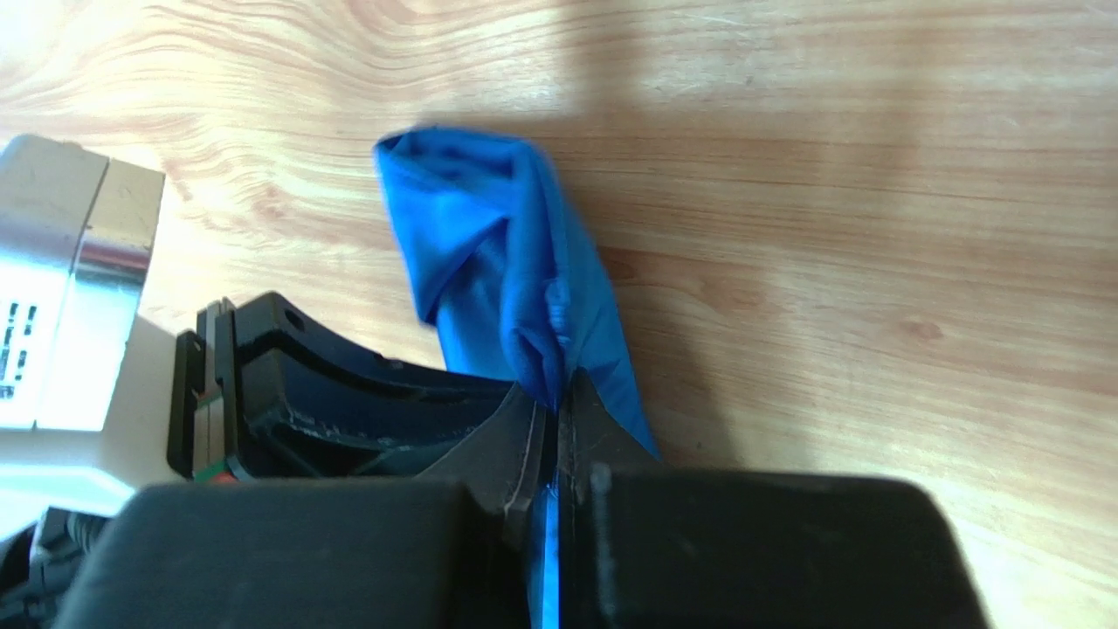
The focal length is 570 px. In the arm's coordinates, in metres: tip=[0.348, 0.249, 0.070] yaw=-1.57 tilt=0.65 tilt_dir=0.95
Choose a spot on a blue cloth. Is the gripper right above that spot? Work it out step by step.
Blue cloth: at (561, 326)
Where the gripper would land: (616, 313)
Offset right in the image ≈ 0.005 m, after correcting for the viewing angle (in raw pixels, the point is left of the landing spot)
Offset up in the image ≈ 0.018 m, after correcting for the viewing angle (in raw pixels, the point is below the landing spot)
Image right, in the arm's axes = (cos(yaw), sin(yaw)) = (cos(-1.57), sin(-1.57)) = (0.001, -1.000)
Image up, in the arm's axes = (-sin(yaw), cos(yaw)) = (1.000, 0.001)
Move = offset right · image right + offset up · image up = 0.005 · (0.001, -1.000) + 0.018 · (1.000, 0.001) = (0.018, -0.005) m
Target = tip + move = (0.348, 0.249) + (0.018, -0.005) = (0.366, 0.244) m
Distance to move = √(0.018² + (-0.005)²) = 0.019 m
Lined up (within 0.02 m)? 0.019 < 0.02, so yes
